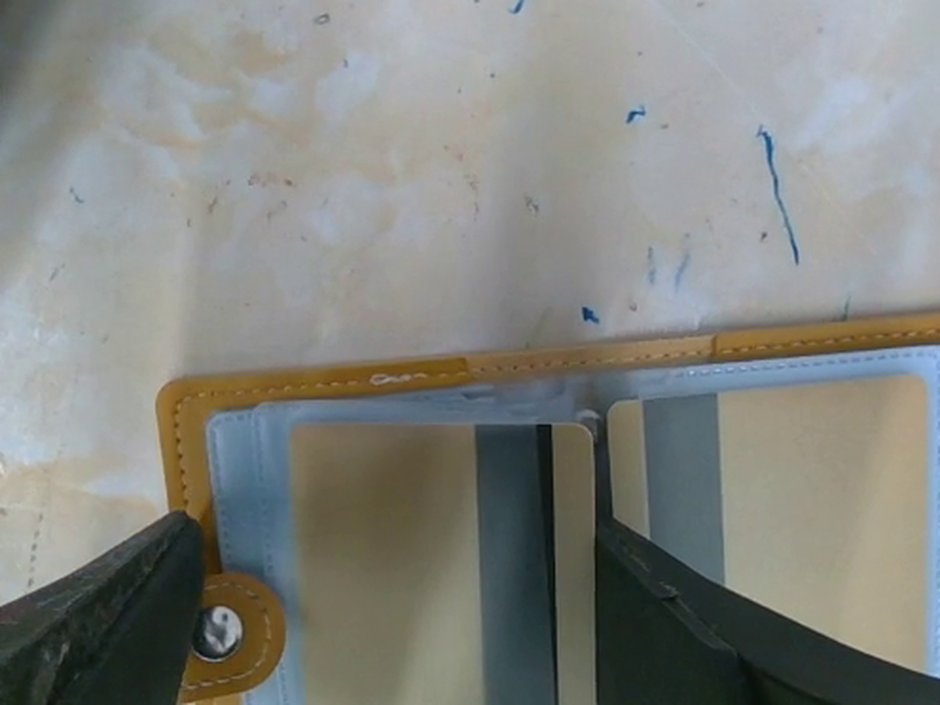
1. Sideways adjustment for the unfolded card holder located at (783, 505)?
Right 7.3 centimetres.
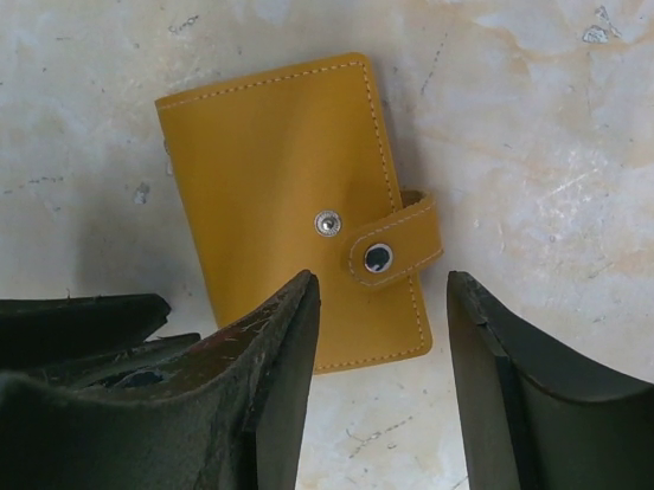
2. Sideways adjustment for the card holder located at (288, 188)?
Left 3.3 centimetres.
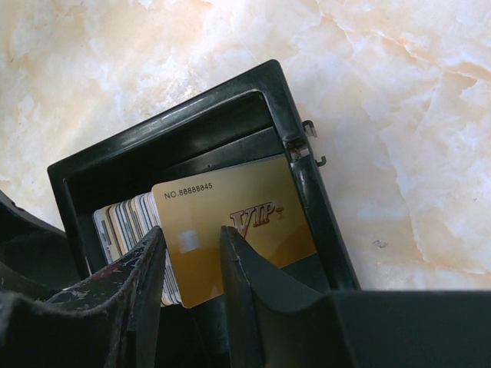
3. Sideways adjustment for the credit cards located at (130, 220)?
Left 3.0 centimetres.
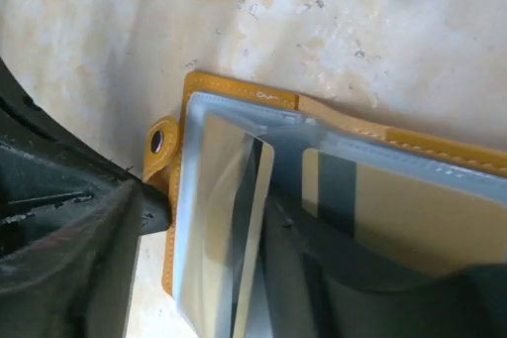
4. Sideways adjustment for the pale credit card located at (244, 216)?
Right 1.4 centimetres.
